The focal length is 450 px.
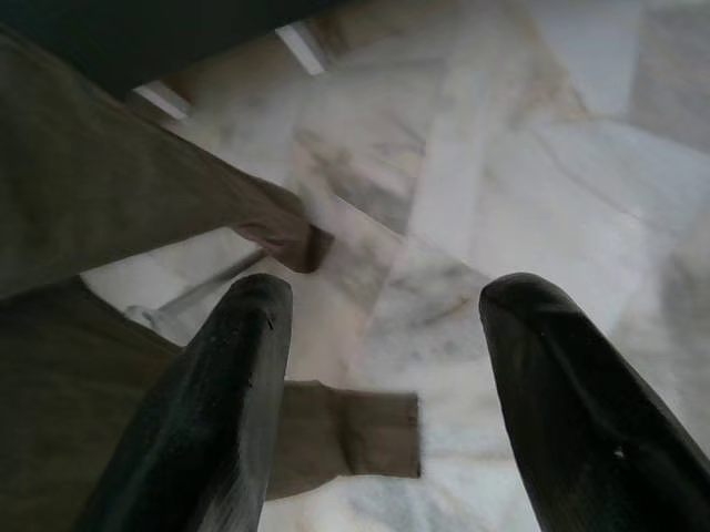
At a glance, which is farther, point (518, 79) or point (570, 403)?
point (518, 79)

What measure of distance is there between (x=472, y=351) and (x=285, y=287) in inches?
25.44

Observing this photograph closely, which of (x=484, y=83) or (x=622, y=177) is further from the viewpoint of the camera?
(x=484, y=83)

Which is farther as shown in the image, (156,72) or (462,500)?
(156,72)

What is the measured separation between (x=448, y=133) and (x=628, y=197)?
31.9 cm

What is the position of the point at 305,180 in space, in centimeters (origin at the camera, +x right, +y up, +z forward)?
(-11.2, 17.6, 92.4)

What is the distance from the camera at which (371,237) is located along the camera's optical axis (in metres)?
0.83

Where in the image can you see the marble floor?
[534,166]

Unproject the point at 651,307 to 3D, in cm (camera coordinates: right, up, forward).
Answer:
(40.9, -6.0, 61.9)

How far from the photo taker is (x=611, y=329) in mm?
632

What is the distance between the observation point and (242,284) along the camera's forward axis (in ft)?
0.30

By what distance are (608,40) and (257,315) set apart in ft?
3.00

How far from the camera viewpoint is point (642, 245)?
642 millimetres

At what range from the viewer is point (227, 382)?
6.1 centimetres

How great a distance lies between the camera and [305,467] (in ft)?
1.86

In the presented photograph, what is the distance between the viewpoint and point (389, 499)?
27.45 inches

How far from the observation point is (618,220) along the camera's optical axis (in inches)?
26.15

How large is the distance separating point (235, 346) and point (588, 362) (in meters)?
0.05
